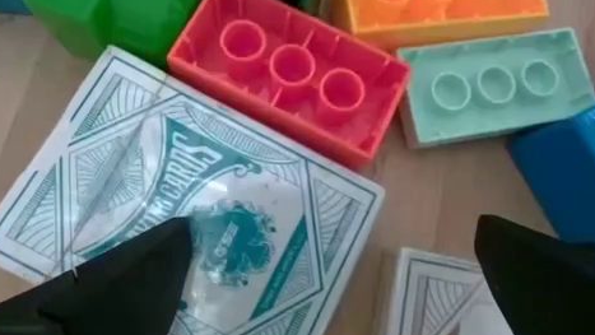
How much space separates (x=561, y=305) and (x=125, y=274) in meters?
0.081

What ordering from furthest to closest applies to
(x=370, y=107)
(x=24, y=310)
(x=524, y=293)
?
(x=370, y=107) > (x=524, y=293) > (x=24, y=310)

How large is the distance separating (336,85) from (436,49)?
0.111 feet

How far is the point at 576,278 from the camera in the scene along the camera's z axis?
0.074 metres

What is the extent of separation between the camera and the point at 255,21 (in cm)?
11.1

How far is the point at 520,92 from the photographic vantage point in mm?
123

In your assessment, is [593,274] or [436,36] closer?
[593,274]

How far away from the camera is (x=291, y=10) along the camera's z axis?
0.106m

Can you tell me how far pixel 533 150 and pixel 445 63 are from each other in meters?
0.037

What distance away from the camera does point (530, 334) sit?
8.7 centimetres

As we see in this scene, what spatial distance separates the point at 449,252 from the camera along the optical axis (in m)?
0.126

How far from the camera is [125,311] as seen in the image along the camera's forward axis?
75mm

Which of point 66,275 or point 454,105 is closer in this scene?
point 66,275

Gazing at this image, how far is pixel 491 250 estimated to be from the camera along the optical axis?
0.100 meters

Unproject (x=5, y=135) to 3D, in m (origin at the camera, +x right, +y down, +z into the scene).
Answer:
(-0.081, -0.009, 0.112)

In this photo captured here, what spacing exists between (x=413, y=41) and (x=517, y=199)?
6.0 cm

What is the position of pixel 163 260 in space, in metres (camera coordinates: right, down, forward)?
(-0.029, 0.020, 0.089)

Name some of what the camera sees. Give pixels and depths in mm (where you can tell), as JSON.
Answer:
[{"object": "red block", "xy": [288, 66], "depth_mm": 110}, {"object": "white card", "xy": [242, 241]}]
